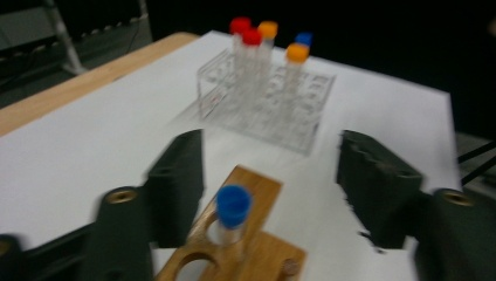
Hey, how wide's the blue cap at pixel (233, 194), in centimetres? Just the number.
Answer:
1.4
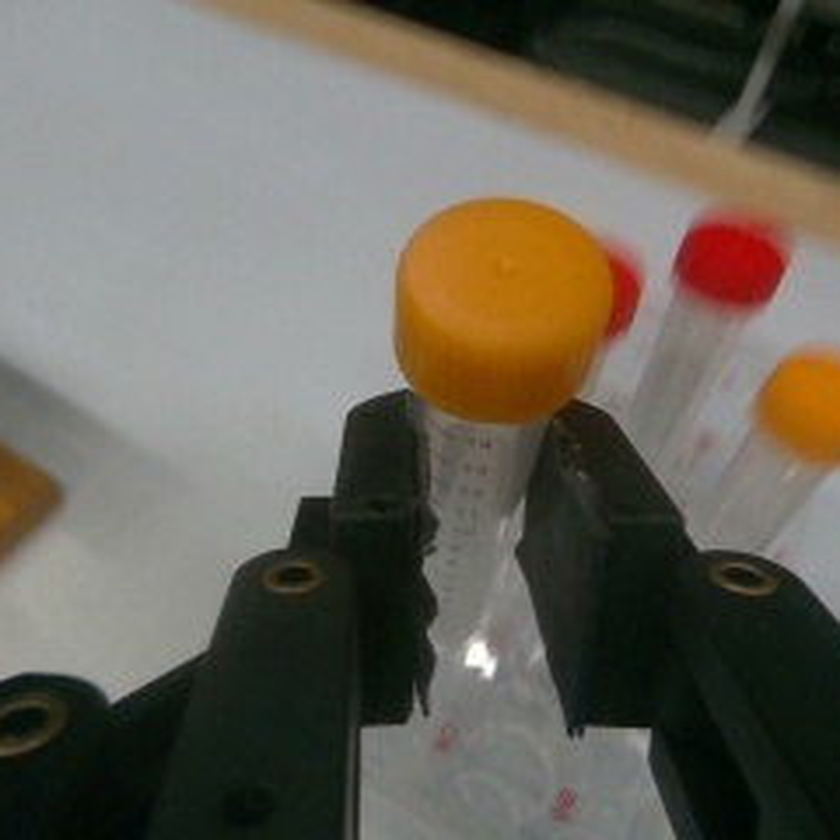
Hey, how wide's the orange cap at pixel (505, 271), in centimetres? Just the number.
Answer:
1.6
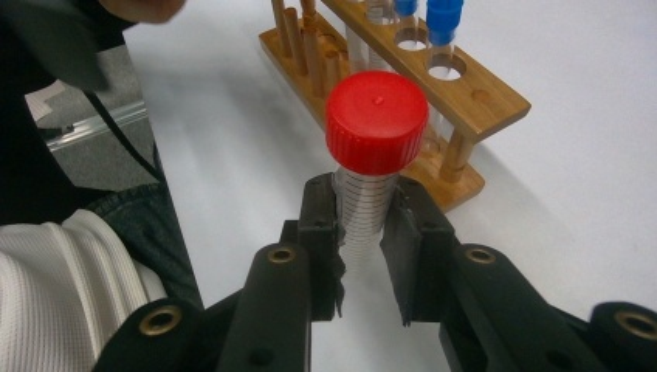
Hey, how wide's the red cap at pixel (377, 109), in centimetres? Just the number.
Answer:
1.7
